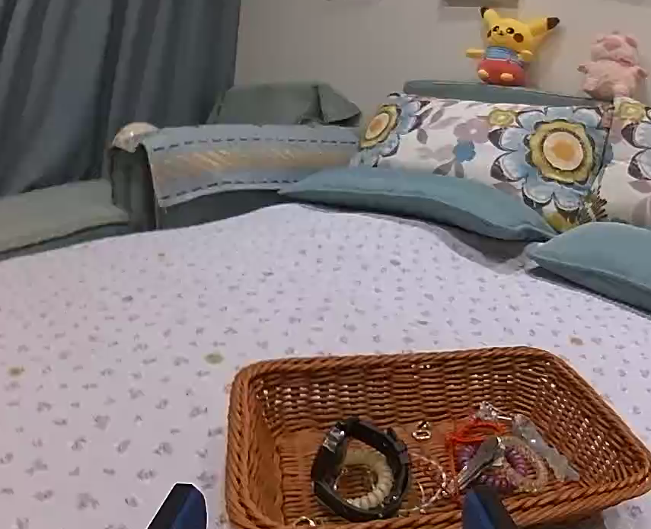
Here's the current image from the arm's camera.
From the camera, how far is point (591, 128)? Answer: about 96 centimeters
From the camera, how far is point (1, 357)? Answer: about 44 centimeters
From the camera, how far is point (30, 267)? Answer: about 75 centimeters
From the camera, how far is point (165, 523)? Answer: about 9 centimeters
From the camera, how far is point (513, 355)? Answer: about 39 centimeters
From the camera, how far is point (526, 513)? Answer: about 22 centimeters
